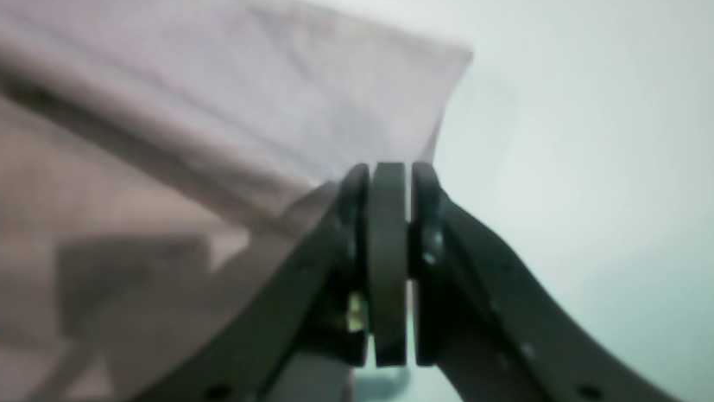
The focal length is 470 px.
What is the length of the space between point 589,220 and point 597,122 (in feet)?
0.174

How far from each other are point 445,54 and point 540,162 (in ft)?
0.242

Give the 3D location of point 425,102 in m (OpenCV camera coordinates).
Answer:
(0.031, -0.044, 0.211)

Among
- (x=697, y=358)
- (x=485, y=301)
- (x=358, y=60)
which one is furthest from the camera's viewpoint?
(x=697, y=358)

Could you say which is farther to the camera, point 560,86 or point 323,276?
point 560,86

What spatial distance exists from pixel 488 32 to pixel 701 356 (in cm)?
26.2

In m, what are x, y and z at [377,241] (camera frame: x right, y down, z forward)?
(0.004, 0.008, 0.092)

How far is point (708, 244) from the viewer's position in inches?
10.82

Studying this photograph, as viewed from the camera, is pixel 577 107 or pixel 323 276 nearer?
pixel 323 276

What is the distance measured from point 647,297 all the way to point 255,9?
263 mm

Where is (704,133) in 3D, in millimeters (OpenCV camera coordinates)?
(212, -42, 261)

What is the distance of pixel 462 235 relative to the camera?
0.088 m

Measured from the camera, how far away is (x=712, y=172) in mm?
267

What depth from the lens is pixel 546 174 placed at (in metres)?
0.234

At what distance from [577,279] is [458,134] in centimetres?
11.1

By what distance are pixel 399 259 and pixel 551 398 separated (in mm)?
43

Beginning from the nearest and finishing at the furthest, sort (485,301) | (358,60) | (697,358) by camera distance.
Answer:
(485,301), (358,60), (697,358)

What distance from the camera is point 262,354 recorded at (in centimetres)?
6.6

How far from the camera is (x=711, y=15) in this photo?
252 mm

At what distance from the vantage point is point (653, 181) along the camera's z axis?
10.05 inches

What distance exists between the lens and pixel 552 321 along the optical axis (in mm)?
66

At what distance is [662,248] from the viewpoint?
264 mm
